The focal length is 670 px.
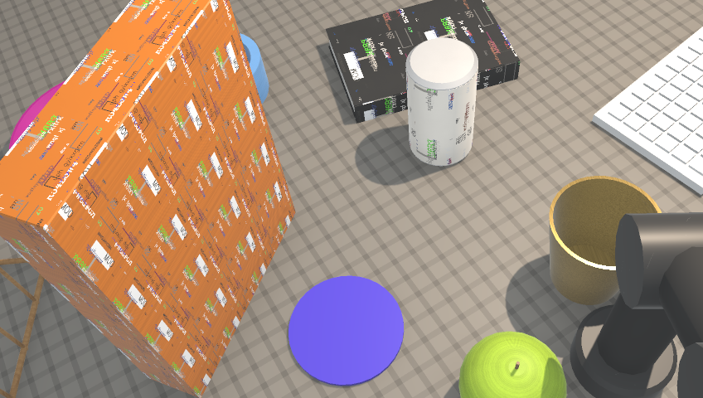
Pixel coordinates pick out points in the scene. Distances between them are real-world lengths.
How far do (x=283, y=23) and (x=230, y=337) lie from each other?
41.9cm

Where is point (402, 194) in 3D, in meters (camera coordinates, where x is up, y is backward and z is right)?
(0.005, -0.681, 0.052)

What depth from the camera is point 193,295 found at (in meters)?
0.52

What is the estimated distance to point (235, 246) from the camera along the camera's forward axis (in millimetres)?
570

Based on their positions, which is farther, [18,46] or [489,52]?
[18,46]

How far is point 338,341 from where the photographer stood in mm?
595

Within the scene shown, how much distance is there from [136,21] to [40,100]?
38.4 centimetres

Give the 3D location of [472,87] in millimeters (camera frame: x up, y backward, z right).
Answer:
(102, -614, 111)

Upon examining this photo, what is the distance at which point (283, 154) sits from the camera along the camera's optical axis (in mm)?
725

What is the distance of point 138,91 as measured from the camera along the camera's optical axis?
397mm

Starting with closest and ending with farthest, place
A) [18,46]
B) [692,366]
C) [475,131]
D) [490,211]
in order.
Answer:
[692,366]
[490,211]
[475,131]
[18,46]

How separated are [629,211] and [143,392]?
449 mm

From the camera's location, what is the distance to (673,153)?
65.4 cm

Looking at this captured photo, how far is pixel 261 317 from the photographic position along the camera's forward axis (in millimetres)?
620

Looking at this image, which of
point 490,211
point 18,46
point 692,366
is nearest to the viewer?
point 692,366

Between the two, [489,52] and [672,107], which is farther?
[489,52]

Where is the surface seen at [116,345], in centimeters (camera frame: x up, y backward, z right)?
(-11.6, -53.0, -18.6)

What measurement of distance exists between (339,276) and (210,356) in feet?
0.45

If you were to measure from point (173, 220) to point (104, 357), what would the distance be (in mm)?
223

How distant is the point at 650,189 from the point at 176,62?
0.47m

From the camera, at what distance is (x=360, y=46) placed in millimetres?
766

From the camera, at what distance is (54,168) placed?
0.37m
